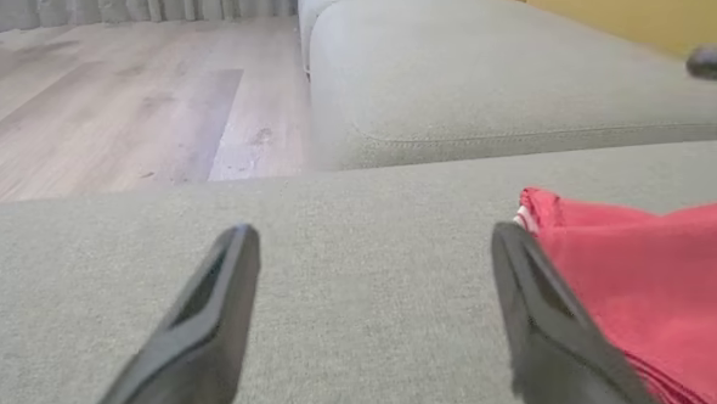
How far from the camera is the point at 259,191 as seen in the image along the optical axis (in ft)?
1.423

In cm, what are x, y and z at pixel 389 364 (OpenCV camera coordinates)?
(1.3, 6.9, 25.3)

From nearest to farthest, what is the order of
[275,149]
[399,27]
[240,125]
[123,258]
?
[123,258]
[399,27]
[275,149]
[240,125]

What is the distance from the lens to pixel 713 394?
0.185 meters

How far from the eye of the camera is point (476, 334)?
0.874 feet

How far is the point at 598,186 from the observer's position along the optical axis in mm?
401

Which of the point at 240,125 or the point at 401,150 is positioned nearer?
the point at 401,150

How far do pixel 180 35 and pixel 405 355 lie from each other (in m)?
3.131

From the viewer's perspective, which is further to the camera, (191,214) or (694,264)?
(191,214)

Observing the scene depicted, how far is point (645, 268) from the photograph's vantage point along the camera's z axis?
24.9 cm

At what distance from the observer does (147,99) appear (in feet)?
6.659

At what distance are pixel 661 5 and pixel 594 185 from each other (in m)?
0.765

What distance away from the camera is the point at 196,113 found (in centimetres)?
186.0

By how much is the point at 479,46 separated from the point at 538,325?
2.795 feet

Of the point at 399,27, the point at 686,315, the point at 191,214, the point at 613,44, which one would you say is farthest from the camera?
the point at 399,27

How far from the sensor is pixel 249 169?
4.722ft

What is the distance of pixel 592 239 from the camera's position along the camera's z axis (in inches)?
9.85

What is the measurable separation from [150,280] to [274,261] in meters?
0.066

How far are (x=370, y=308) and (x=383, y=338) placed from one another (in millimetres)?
23

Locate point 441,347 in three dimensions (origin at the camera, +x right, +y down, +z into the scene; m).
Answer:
(0.036, 0.064, 0.259)

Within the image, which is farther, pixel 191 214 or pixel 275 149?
pixel 275 149

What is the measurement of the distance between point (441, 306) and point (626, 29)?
102.5cm

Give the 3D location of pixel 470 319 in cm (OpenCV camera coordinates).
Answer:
(5.2, 5.4, 27.4)
